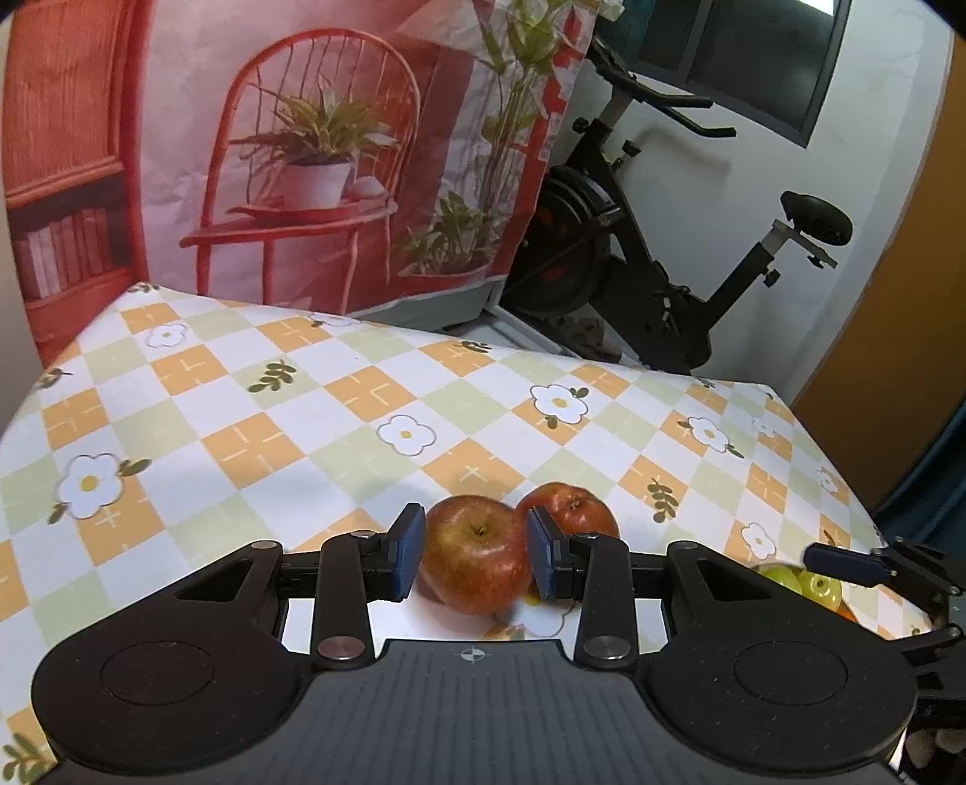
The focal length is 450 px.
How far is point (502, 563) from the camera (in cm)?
21.0
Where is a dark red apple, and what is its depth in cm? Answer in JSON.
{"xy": [474, 565], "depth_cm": 20.6}
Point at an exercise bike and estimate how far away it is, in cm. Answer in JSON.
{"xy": [565, 268], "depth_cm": 132.2}
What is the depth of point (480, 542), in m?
0.213
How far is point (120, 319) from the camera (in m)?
0.339
